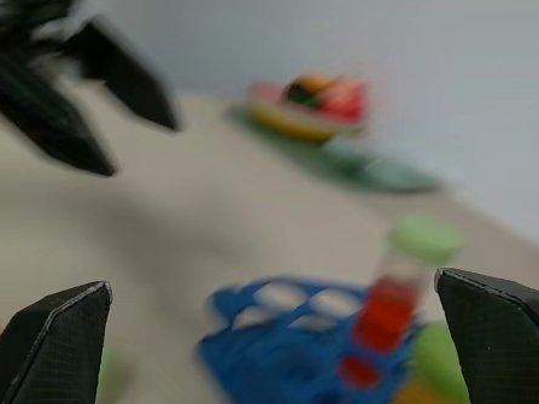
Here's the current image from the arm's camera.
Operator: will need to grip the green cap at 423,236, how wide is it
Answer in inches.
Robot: Approximately 1.3 inches.
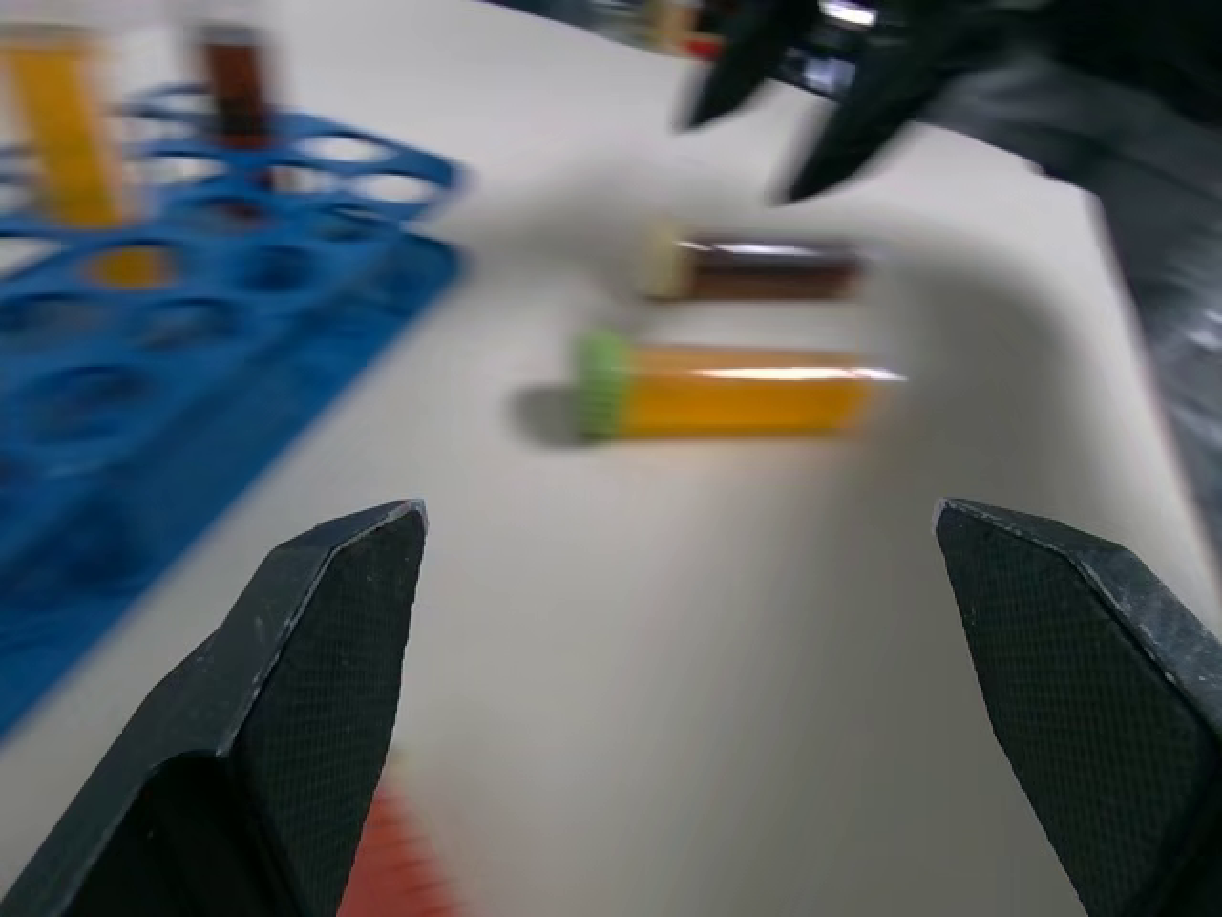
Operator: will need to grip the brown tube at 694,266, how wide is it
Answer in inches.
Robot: Approximately 1.0 inches.
